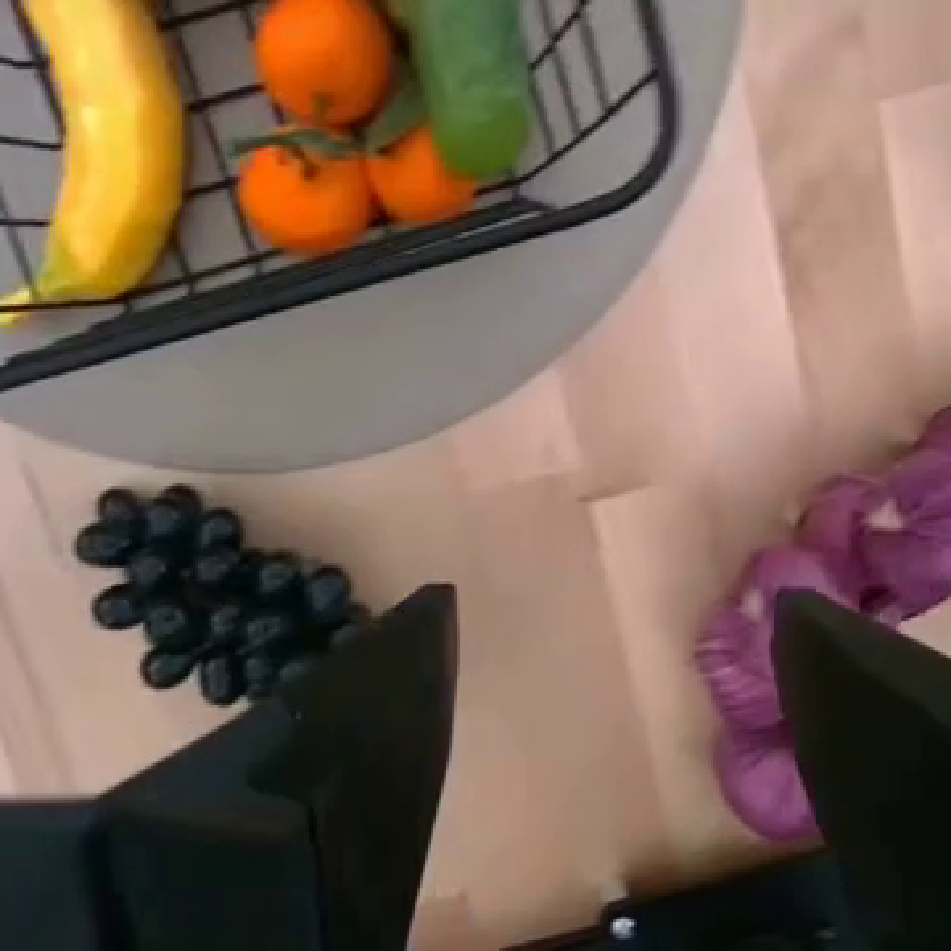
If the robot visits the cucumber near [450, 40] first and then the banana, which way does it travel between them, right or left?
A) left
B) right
A
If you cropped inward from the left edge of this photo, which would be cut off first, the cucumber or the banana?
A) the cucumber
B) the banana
B
